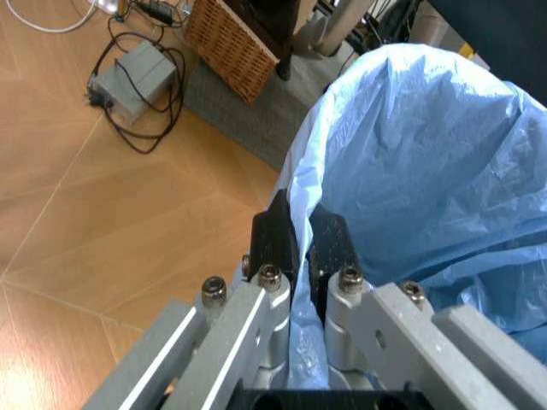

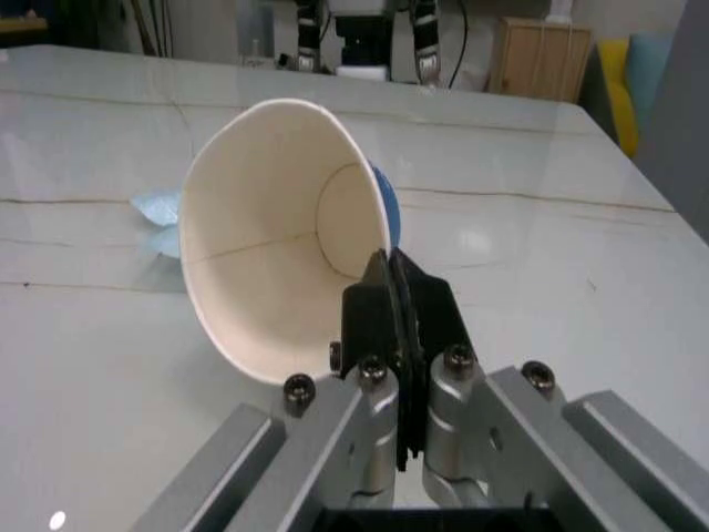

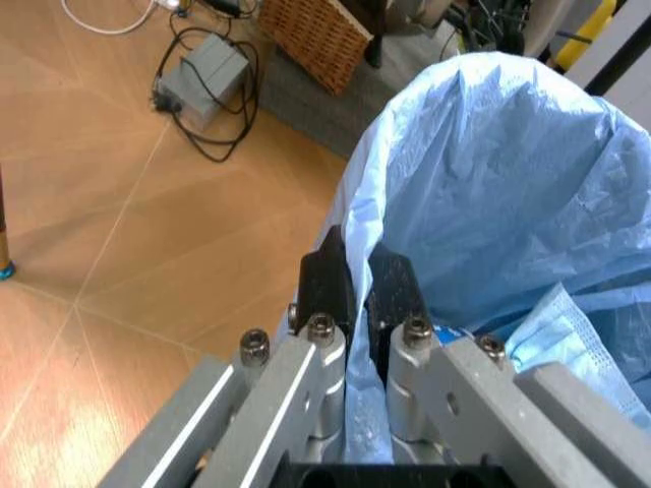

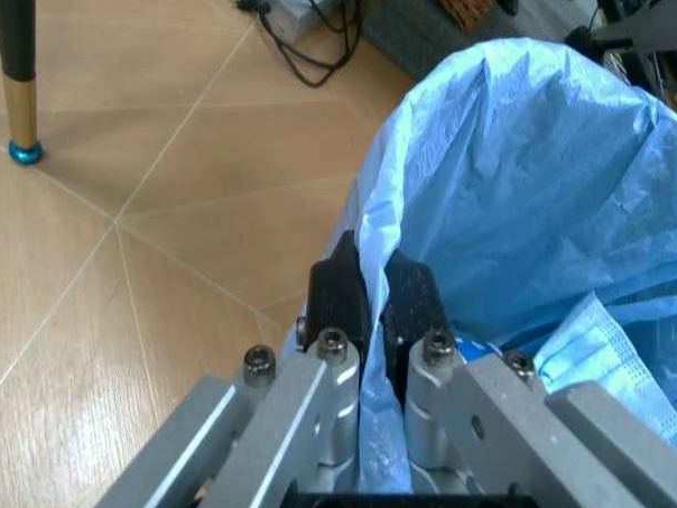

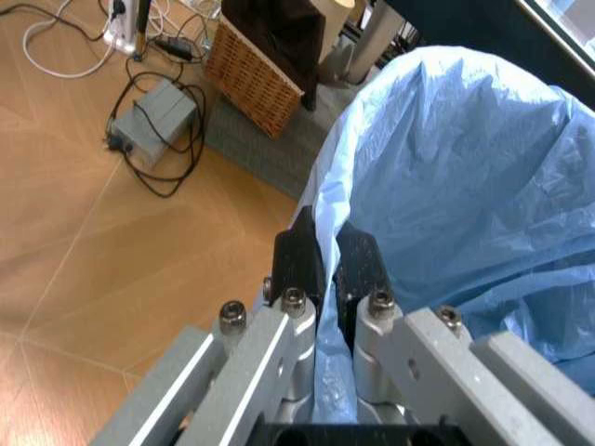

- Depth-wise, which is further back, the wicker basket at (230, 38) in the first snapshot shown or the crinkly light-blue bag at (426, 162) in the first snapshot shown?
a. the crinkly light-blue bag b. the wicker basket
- b
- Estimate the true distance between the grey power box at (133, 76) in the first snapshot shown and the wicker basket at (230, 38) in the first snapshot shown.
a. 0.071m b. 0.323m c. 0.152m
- b
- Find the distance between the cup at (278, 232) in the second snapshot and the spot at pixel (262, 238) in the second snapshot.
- 0.009m
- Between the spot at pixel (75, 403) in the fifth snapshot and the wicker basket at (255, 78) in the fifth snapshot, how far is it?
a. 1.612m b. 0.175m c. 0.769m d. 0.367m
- c
